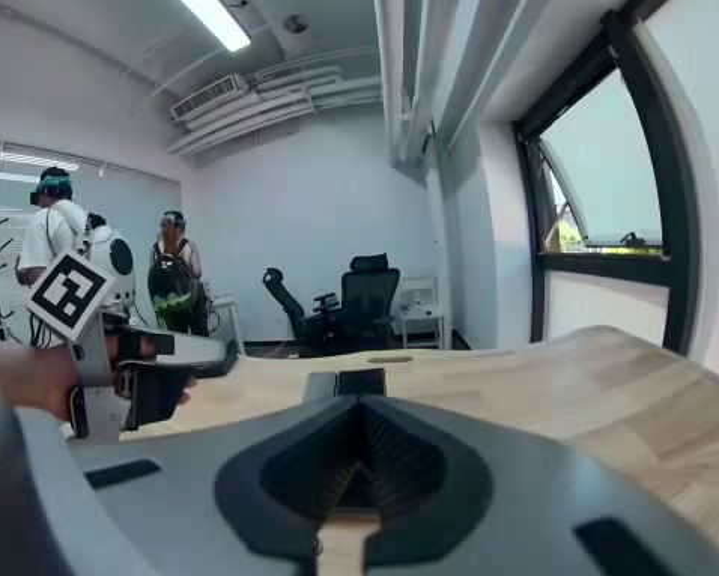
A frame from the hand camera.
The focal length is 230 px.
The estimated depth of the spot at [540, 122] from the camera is 82 centimetres.
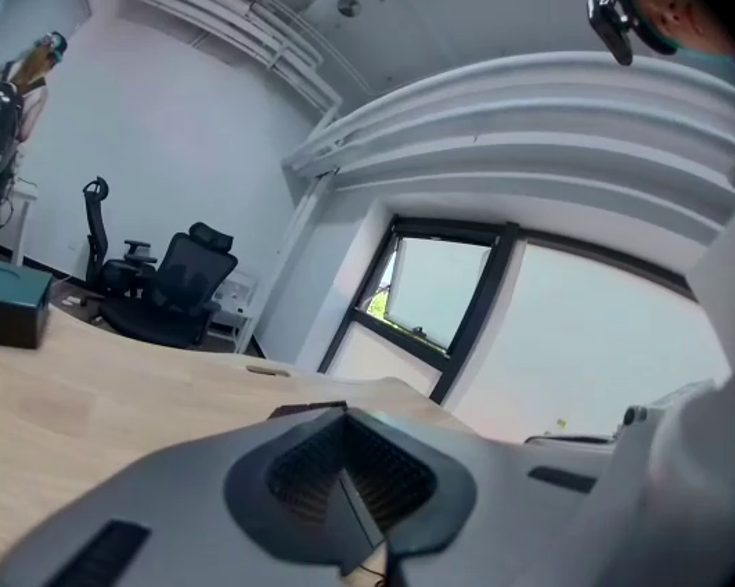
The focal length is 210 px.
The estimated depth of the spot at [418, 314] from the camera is 155 centimetres.
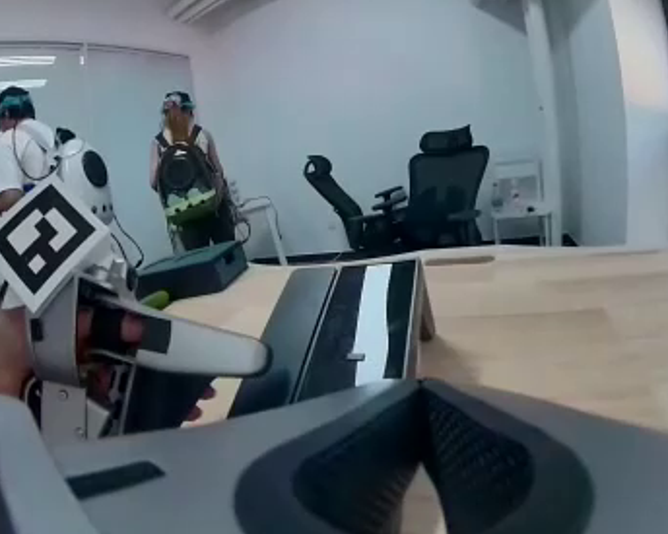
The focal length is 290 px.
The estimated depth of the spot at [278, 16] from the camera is 213 centimetres.
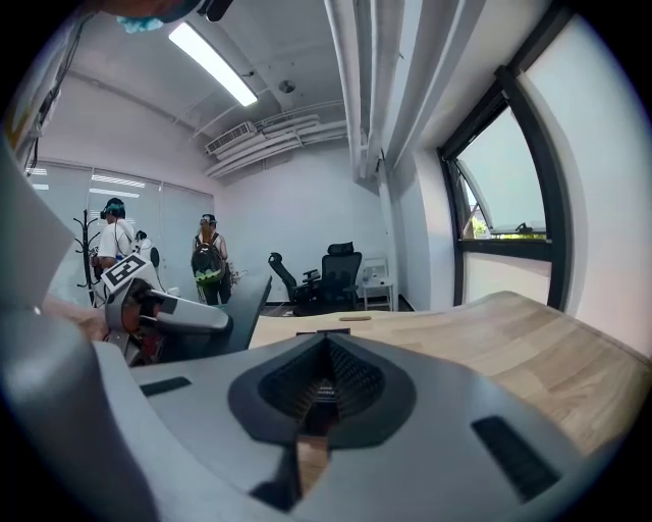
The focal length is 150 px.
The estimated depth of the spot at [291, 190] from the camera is 237 centimetres.
